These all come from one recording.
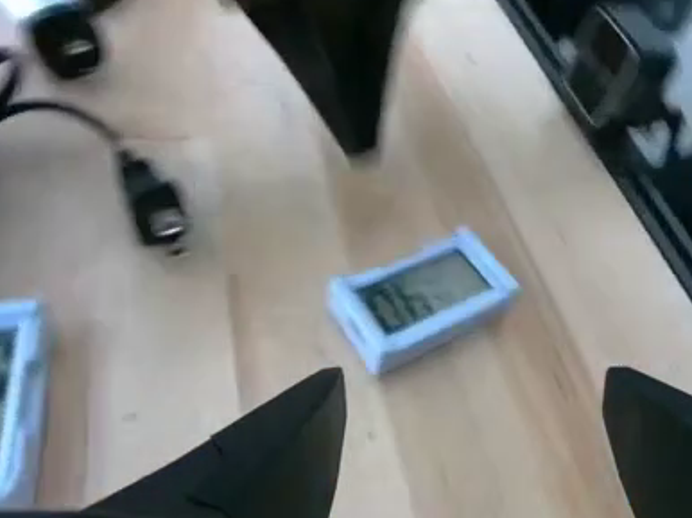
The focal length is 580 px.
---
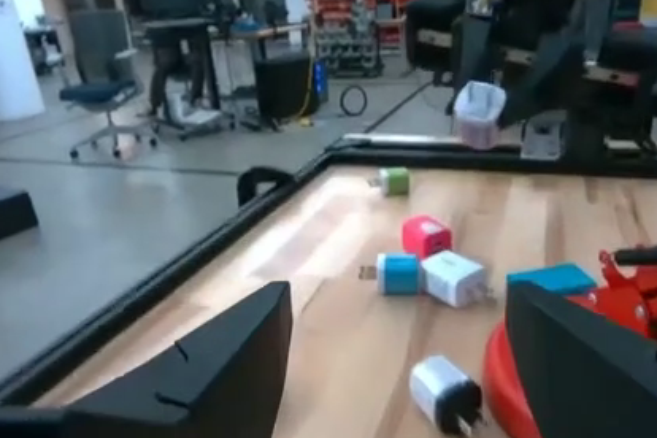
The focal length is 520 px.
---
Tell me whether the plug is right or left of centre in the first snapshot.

left

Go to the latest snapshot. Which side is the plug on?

right

